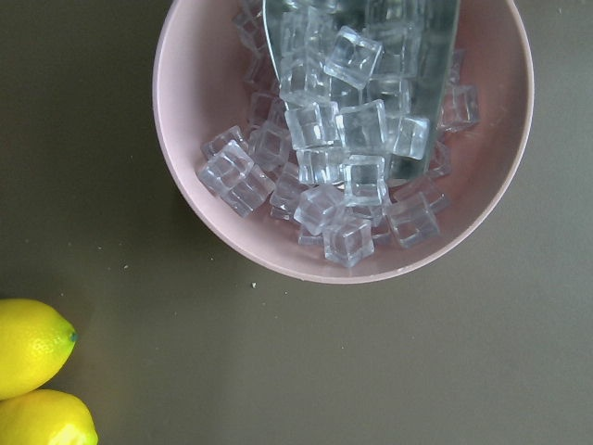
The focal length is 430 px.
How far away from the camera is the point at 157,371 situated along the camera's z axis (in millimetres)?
335

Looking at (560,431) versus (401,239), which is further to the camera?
(560,431)

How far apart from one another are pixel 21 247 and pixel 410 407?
326mm

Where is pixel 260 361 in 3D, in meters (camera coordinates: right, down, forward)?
(-0.029, 0.109, 0.334)

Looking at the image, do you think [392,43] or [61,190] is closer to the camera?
[392,43]

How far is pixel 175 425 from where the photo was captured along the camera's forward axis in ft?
1.109

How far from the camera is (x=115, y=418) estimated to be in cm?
33.7

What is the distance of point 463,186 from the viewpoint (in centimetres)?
26.4

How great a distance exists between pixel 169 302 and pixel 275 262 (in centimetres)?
13.5

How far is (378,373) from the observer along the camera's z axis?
335 millimetres

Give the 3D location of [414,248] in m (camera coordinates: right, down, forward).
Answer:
(0.066, 0.016, 0.243)

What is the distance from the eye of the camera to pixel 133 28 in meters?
0.316

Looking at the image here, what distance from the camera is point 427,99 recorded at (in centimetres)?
23.4

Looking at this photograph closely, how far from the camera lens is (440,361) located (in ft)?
1.096

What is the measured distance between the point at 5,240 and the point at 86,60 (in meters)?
0.151

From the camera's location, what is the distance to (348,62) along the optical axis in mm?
229

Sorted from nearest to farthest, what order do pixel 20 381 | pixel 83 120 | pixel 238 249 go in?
1. pixel 238 249
2. pixel 20 381
3. pixel 83 120

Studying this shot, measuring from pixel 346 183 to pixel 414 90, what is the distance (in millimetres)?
63

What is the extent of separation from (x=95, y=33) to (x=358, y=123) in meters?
0.219

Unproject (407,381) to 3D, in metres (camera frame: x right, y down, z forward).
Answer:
(0.086, 0.125, 0.335)

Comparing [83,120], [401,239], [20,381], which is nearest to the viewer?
[401,239]

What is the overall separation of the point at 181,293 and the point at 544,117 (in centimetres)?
30.5

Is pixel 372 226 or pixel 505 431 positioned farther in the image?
pixel 505 431
